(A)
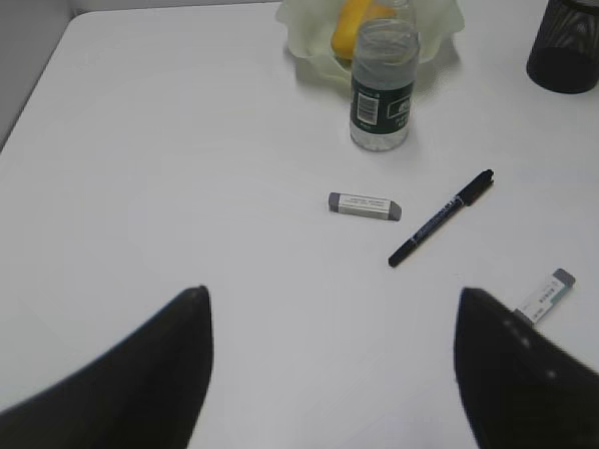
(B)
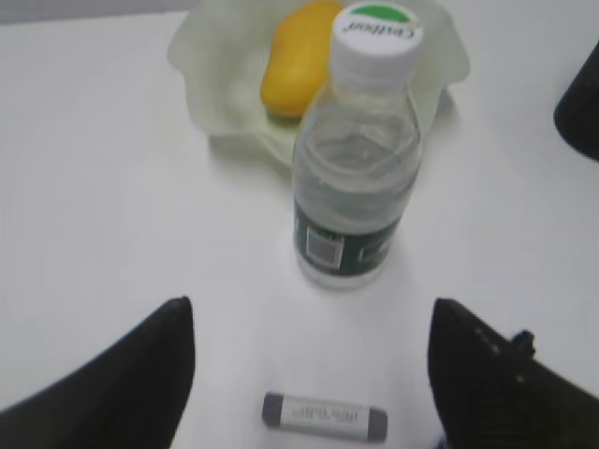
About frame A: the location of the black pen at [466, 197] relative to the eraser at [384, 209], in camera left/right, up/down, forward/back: 7.4 cm to the right, 1.0 cm up and 0.8 cm forward
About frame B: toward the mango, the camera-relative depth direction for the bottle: farther
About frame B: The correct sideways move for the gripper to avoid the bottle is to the left.
